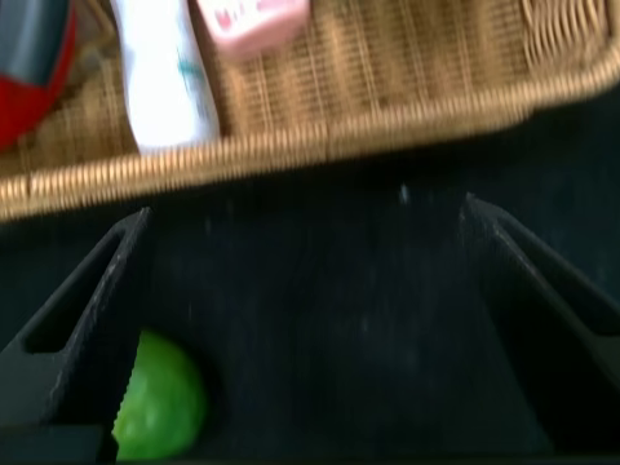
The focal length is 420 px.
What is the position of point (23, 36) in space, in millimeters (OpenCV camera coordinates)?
(-105, -72, 143)

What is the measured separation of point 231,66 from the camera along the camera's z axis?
0.235 metres

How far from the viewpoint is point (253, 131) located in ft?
0.776

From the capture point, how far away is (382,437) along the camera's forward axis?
0.253m

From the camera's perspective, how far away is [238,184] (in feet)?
0.802

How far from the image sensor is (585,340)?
3.09 inches

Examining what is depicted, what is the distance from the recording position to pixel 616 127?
264 mm

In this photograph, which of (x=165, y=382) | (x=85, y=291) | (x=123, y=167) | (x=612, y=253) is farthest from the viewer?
(x=612, y=253)

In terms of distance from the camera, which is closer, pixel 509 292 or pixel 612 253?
pixel 509 292

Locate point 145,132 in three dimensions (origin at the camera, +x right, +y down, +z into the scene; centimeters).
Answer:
(-7.8, -4.7, 19.1)

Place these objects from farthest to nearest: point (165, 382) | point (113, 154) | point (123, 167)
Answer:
point (113, 154), point (165, 382), point (123, 167)

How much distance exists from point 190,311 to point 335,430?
0.111 m

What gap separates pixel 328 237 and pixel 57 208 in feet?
0.533

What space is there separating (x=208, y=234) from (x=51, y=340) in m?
0.169

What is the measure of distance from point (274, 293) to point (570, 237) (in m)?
0.180

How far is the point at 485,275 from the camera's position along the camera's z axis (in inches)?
4.26

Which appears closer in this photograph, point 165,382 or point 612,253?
point 165,382

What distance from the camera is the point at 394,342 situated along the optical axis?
0.253 m

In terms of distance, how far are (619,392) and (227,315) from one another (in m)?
0.201

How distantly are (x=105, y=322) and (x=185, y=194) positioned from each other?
168mm

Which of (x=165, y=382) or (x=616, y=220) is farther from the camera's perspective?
(x=616, y=220)

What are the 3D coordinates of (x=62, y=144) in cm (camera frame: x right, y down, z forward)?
(-14.3, -5.1, 22.8)

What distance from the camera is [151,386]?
190 mm
